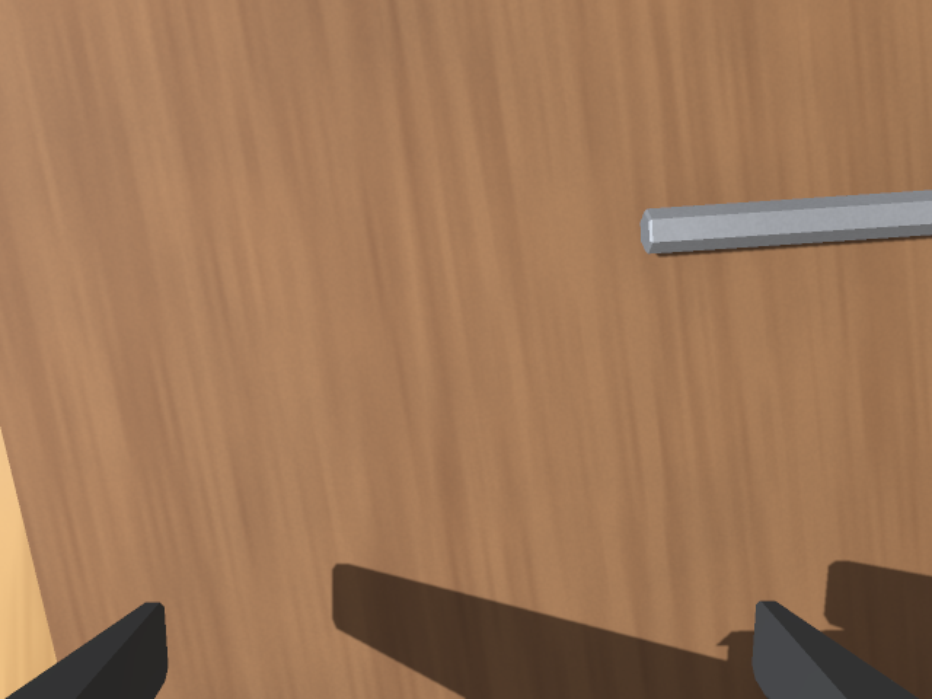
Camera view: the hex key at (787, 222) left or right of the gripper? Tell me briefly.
Confirmed: right.

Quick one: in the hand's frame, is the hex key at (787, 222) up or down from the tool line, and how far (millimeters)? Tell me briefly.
67 millimeters up in the tool frame.

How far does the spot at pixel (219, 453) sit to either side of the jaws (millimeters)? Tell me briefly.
Estimate: 48 millimeters to the left.

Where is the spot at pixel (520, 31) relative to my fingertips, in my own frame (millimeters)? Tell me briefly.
That's 11 millimeters to the right, 102 millimeters up and 35 millimeters forward.

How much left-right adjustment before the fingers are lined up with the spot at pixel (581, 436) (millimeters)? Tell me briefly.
Looks like 24 millimeters to the right.

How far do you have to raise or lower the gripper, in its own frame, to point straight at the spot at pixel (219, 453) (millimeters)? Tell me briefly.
22 millimeters up.

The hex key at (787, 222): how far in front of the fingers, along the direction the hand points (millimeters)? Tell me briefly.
27 millimeters more.

